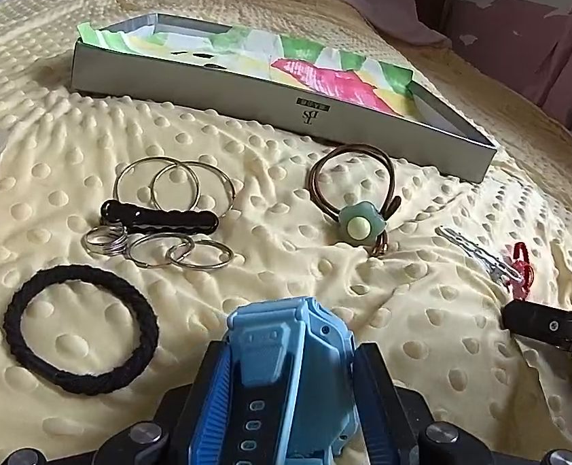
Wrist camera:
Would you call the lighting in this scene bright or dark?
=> Bright
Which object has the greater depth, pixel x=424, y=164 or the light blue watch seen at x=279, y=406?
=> Pixel x=424, y=164
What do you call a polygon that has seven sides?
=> A polygon with seven sides is called a heptagon.
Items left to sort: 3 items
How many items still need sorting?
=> 3 items
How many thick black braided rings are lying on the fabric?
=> Just one
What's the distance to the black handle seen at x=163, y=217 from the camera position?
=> Roughly 18.8 cm
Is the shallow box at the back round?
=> No, it's rectangular
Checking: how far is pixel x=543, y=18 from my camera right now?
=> Roughly 111.1 cm
